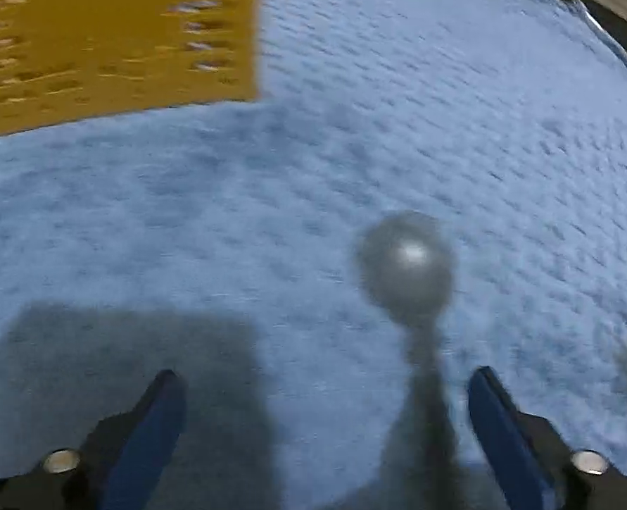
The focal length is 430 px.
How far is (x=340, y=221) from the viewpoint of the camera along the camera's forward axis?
0.170 meters

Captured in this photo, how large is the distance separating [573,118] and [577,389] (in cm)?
18.6

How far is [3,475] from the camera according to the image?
101 mm

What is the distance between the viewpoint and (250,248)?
15.9 centimetres

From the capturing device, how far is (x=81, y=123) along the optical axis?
7.61 inches

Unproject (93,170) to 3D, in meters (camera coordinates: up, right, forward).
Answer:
(0.038, -0.099, 0.176)

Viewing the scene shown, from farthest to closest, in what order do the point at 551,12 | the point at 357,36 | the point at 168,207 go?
the point at 551,12
the point at 357,36
the point at 168,207

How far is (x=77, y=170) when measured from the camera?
175 mm

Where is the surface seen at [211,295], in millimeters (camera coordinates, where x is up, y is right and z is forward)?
(-14, -35, 147)

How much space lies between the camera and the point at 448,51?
0.262 m

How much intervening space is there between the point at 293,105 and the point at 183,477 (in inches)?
6.80

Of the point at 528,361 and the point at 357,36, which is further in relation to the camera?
the point at 357,36

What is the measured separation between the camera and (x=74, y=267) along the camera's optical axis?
14.8 centimetres

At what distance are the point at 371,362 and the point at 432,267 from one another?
1.83 inches

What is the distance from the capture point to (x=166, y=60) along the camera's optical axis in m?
0.181

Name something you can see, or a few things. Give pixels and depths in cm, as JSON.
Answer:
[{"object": "grey spoon", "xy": [412, 272], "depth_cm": 16.0}]

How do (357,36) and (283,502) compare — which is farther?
(357,36)

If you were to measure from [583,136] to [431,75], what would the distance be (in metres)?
0.104
